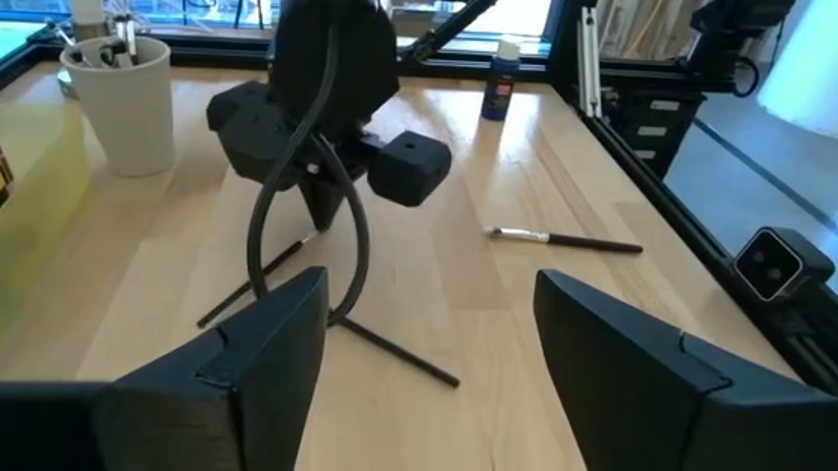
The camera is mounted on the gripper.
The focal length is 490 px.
Give me the side offset to the cup located at x=132, y=100, measured from the fingertips. I need it in centimeters.
Answer: left: 22.1 cm
How far in front of the tool tip does the cup located at x=132, y=100 sit along the tool axis, ignoring sideways offset in centimeters?
Answer: approximately 31.1 cm
